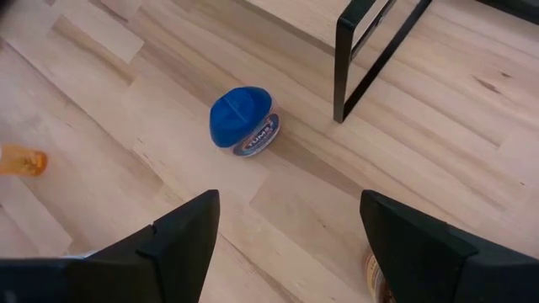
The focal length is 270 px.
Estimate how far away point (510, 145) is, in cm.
27.5
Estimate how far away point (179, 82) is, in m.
0.373
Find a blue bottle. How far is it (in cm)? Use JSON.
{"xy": [244, 117], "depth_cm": 24.8}
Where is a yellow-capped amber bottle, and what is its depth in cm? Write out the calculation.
Pixel: (23, 160)
Endpoints: (23, 146), (23, 175)
Span in pixels = 175 − 146 = 29 px
Actual span ≈ 4.0 cm
Depth = focal length × actual span ÷ span in pixels = 270 × 4.0 ÷ 29 = 37.2 cm
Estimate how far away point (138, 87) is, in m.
0.387
